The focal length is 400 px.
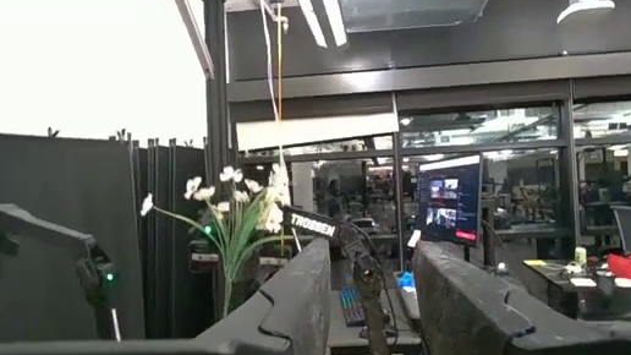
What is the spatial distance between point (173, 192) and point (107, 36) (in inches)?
44.89

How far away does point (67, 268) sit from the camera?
2.27 meters

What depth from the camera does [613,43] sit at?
10.814 feet

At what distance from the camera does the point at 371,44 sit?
3567 mm

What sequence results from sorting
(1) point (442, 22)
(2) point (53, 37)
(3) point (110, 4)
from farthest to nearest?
(1) point (442, 22)
(3) point (110, 4)
(2) point (53, 37)

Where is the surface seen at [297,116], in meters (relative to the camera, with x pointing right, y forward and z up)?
(-0.155, 3.670, 0.552)

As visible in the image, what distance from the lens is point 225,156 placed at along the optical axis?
0.86m

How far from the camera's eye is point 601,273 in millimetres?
2132

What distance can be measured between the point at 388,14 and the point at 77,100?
2.29 meters

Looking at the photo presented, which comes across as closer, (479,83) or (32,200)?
(32,200)

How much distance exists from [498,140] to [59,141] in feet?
11.02

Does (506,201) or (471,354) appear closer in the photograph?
(471,354)

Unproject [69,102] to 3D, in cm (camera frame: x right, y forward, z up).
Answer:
(-148.2, 248.6, 45.2)

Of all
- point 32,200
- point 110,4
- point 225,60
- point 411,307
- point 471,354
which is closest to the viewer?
point 471,354

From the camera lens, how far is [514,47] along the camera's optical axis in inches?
134.21

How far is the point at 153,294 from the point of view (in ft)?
8.89

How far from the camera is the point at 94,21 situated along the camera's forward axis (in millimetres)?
2727

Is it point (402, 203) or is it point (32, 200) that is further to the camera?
point (402, 203)

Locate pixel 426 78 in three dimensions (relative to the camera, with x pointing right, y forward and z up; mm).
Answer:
(992, 3511, 879)

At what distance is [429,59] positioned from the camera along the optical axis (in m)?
3.50

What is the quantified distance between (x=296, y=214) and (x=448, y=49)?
124.47 inches

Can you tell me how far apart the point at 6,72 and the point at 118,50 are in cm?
70.9

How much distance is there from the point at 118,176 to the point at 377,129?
2120 millimetres
